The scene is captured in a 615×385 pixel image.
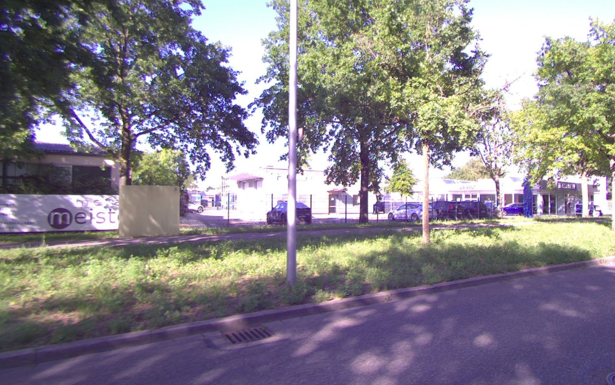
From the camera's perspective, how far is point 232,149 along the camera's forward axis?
1556 cm

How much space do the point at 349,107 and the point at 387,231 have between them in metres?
4.43

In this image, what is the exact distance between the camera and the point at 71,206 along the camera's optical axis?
56.5 ft

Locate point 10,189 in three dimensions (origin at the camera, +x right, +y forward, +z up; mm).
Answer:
(-12664, 16292, 113)

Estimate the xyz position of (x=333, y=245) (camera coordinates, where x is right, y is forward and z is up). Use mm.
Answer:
(727, 9844, -1388)

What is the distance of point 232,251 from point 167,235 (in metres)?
4.34

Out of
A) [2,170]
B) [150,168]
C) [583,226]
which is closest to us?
[583,226]

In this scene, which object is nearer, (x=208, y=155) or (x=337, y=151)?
(x=337, y=151)

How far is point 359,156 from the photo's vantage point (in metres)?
20.0

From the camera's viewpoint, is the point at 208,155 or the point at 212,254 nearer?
the point at 212,254

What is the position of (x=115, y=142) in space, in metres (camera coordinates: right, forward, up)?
(-9.23, 18.10, 2.33)

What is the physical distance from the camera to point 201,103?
17.2 meters

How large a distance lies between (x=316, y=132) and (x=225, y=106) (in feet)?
21.4

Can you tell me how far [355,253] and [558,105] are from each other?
1280 centimetres

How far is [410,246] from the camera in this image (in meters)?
9.30

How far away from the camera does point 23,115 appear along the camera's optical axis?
710 cm

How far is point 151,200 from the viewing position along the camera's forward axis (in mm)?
18581

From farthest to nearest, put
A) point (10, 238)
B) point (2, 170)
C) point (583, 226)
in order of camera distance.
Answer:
point (2, 170) > point (583, 226) > point (10, 238)

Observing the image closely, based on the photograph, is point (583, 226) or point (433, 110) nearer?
point (433, 110)

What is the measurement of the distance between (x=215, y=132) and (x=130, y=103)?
384 centimetres

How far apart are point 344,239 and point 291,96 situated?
627cm

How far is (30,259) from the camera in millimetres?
8229

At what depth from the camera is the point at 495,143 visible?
2669cm
